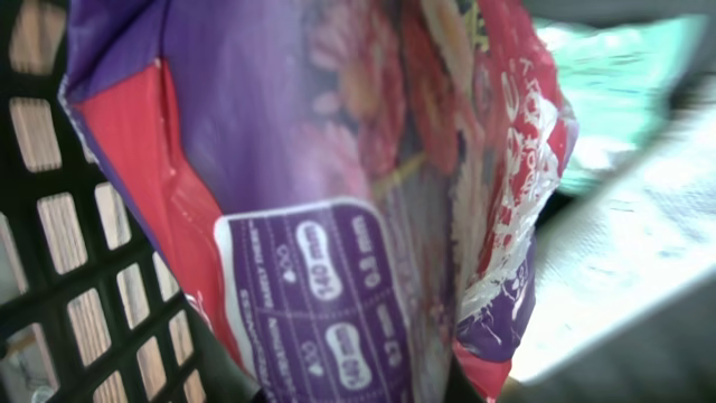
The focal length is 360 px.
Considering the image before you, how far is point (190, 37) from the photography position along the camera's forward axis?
6.1 centimetres

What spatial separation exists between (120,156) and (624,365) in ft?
0.90

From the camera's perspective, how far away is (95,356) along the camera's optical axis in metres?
0.13

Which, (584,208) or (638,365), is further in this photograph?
(638,365)

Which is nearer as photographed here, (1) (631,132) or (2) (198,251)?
(2) (198,251)

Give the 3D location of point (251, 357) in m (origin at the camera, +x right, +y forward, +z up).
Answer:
(-0.018, 0.061, -0.026)

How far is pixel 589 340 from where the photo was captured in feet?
0.52

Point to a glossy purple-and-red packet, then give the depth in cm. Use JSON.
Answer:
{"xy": [335, 202], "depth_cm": 5.5}

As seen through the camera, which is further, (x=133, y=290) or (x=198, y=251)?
(x=133, y=290)

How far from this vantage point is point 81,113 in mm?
72

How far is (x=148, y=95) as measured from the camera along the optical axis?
63 mm

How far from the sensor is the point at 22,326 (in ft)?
0.35

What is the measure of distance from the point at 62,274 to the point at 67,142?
0.05 metres

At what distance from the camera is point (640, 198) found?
0.16m

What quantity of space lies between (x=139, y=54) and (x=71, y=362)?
11.5 cm

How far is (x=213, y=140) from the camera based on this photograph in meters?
0.06

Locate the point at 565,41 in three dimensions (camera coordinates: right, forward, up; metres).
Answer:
(0.088, 0.153, 0.069)

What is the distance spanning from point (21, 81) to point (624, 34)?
225 millimetres
